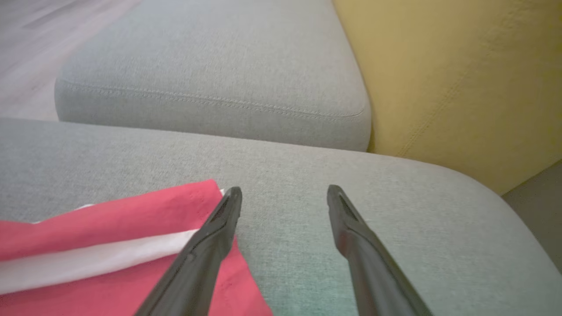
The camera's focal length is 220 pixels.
The point at 462,106 lies at roughly 284 mm from the camera.
Seen from the camera, the yellow backrest at 461,79 lies at a depth of 268 mm.
In the real scene, the point at 417,164 and the yellow backrest at 461,79 are separated by 121 mm, point to point.
The distance between the camera and the point at 417,164 comes out to 280 mm.
The distance between the camera and the point at 104,137 comes out to 209 mm.
The point at 404,19 and the point at 421,245 differ in depth, and the closer of them is the point at 421,245.
Relative to the camera, the point at 322,73 sits at a depth of 393 mm.
The camera sees the point at 207,23 at a depth of 412 mm.
